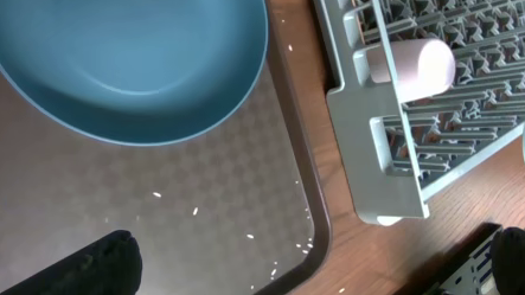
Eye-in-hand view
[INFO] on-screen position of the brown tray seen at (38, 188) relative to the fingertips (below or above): above
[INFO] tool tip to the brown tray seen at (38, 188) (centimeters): 27.5
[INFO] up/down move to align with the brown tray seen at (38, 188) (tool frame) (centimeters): down: 10.2
